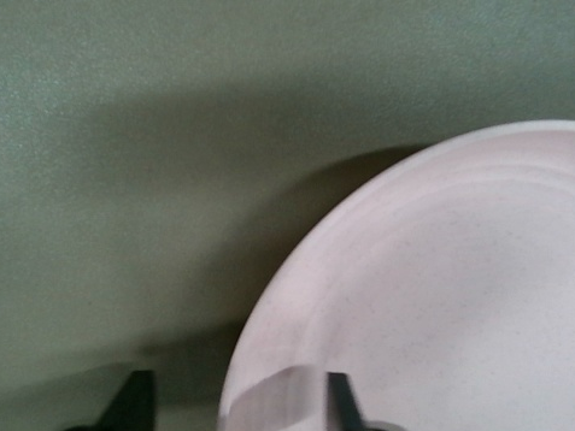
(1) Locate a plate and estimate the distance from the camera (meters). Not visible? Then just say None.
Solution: (457, 341), 0.174 m
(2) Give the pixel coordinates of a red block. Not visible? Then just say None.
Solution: None
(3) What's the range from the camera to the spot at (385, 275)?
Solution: around 0.161 m
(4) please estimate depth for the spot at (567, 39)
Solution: around 0.170 m
